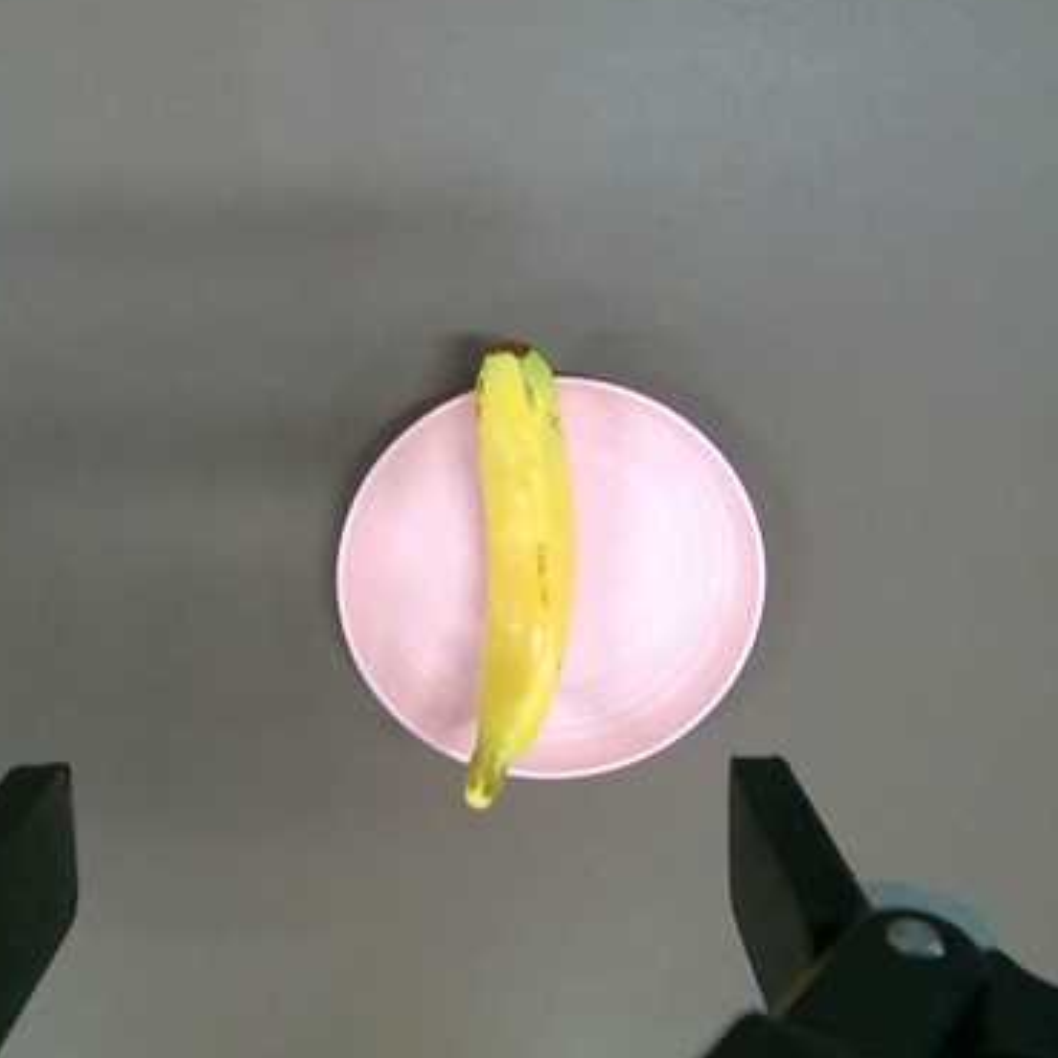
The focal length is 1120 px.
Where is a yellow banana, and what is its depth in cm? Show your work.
Pixel: (530, 513)
Endpoints: (519, 761), (528, 347)
Span in the image = √((528 - 519)² + (761 - 347)²) = 414 px
Physical span ≈ 18.6 cm
Depth = focal length × physical span / span in the image = 1120 × 18.6 / 414 = 50.3 cm
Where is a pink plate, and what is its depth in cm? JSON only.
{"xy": [671, 541], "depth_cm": 52.1}
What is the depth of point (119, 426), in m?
0.523
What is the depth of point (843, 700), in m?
0.544
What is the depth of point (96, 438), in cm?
52.4
